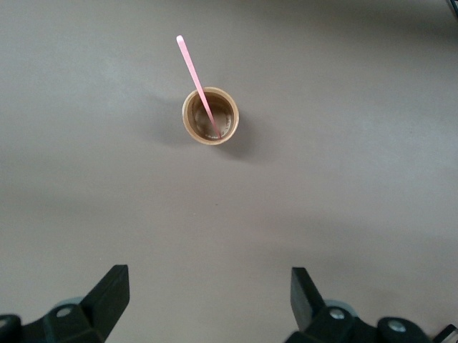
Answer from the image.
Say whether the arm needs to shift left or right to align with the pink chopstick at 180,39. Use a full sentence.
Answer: Relative to the gripper, the pink chopstick at 180,39 is on the left.
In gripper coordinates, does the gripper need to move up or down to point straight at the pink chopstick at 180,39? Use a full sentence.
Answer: For pointing at the pink chopstick at 180,39, the required vertical shift in the gripper's frame is up.
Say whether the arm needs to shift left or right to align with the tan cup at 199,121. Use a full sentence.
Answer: Relative to the gripper, the tan cup at 199,121 is on the left.
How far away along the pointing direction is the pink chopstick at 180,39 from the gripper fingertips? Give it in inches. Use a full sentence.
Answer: Counting only the direction the gripper points, the pink chopstick at 180,39 is ahead of the jaw tips by 6.7 inches.
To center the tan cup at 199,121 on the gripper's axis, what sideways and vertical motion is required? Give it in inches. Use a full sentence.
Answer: Aligning the claw with the tan cup at 199,121 in the gripper's own frame takes 1.7 inches to the left and 4.5 inches up.
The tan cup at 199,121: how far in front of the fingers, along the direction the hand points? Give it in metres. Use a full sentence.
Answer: Moving straight along its axis, the tool tip reaches the level of the tan cup at 199,121 after 0.356 metres.
